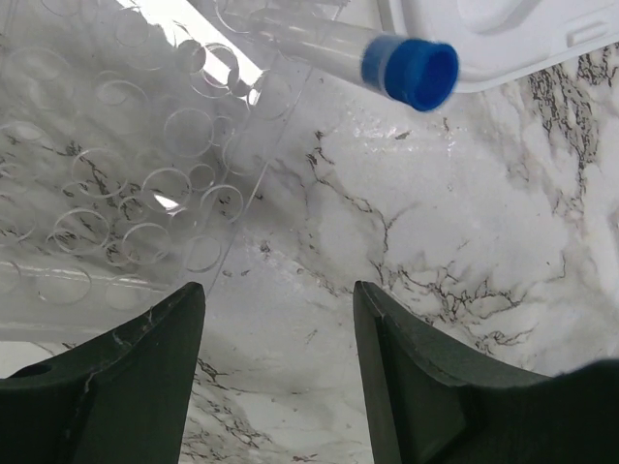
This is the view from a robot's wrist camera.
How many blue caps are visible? There is one blue cap.
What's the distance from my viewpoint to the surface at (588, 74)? 7.2 inches
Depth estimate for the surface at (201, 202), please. 6.6 inches
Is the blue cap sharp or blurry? Slightly blurry
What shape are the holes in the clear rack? The holes are round.
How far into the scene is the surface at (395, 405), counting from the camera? 3.5 inches
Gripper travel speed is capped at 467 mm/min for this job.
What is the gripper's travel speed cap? 467 mm/min
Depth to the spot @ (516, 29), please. 6.0 inches
